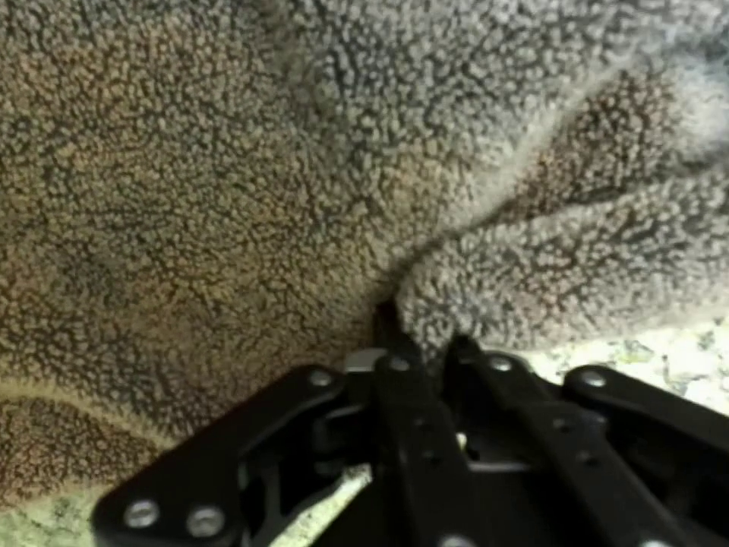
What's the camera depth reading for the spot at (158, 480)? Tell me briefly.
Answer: The spot at (158, 480) sits about 87 mm away.
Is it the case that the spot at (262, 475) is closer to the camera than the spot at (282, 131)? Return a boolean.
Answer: True
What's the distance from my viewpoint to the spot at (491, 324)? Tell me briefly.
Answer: It's roughly 161 mm from the lens.
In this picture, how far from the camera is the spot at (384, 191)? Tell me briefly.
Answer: Roughly 162 mm.
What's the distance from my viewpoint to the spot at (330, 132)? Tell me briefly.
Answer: Its depth is about 157 mm.
